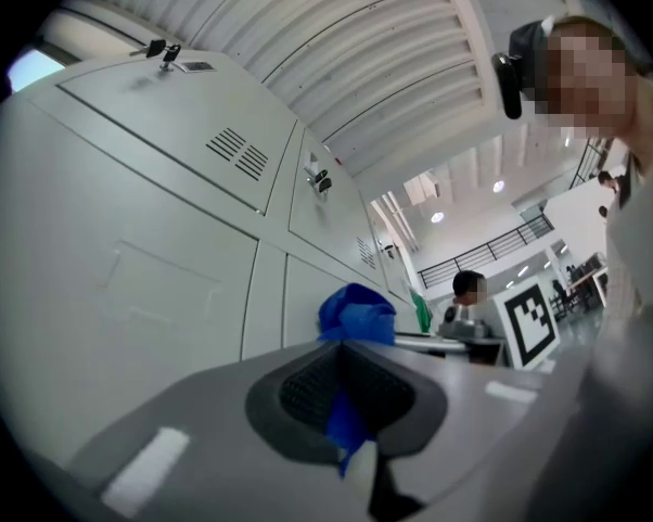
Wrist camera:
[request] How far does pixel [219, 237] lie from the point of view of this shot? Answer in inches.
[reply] Estimated at 4.2in.
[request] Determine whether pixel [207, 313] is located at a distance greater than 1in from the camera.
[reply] Yes
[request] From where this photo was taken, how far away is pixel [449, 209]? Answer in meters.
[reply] 4.858m, roughly.
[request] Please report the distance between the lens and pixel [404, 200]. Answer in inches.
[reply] Depth: 171.8in.
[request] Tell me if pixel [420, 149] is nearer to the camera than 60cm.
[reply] No
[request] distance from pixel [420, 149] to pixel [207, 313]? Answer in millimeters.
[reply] Estimated: 1788mm.
